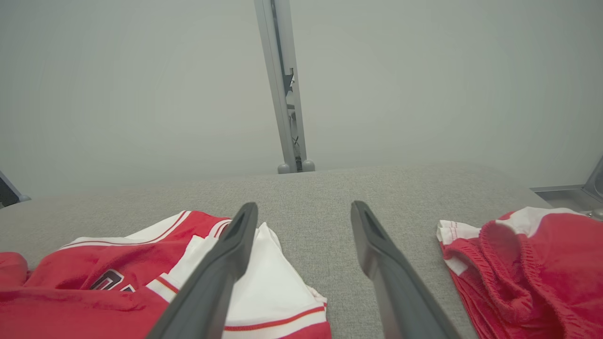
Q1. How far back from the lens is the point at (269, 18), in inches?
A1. 20.8

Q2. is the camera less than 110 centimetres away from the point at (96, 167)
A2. Yes.

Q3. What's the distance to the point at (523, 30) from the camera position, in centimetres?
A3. 50.6

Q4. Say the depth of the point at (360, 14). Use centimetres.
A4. 51.4

